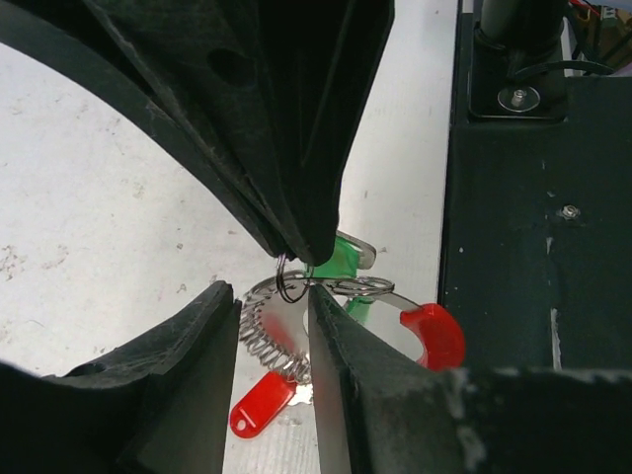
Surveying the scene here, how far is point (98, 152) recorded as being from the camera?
400 millimetres

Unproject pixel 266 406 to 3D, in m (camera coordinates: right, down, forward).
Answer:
(-0.030, 0.101, 0.251)

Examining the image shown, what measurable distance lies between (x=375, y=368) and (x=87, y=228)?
0.348 meters

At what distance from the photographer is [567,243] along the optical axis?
0.289 meters

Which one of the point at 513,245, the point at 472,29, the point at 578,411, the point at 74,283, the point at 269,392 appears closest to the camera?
the point at 578,411

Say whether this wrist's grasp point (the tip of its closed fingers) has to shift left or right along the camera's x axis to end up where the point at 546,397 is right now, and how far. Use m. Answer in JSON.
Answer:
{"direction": "right", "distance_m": 0.033}

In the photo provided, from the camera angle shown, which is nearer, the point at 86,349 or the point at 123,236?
the point at 86,349

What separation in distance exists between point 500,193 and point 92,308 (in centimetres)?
31.4

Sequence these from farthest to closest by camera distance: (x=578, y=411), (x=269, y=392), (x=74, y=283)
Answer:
(x=74, y=283) > (x=269, y=392) > (x=578, y=411)

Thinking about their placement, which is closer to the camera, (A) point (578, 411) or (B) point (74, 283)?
(A) point (578, 411)

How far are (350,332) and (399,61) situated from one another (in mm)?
363

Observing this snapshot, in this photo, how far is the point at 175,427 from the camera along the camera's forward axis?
69mm

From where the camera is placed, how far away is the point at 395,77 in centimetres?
39.2

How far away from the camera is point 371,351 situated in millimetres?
86

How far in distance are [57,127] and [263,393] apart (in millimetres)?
363

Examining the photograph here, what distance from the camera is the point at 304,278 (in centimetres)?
14.2

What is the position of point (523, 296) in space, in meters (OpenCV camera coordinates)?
(0.129, 0.037, 0.275)

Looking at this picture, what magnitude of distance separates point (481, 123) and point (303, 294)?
26.9 cm

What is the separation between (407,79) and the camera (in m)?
0.388

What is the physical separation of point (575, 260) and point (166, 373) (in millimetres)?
286

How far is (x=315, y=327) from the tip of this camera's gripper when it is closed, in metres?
0.044

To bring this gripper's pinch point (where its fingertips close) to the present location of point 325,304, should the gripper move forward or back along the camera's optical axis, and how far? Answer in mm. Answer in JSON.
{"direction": "back", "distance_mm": 31}

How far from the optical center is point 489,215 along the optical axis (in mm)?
307

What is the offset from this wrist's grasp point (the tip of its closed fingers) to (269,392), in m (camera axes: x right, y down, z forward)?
(-0.012, 0.075, 0.107)

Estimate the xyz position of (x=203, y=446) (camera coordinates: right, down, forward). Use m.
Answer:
(-0.024, 0.046, 0.090)

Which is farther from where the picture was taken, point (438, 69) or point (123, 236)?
point (438, 69)

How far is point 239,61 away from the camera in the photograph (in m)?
0.074
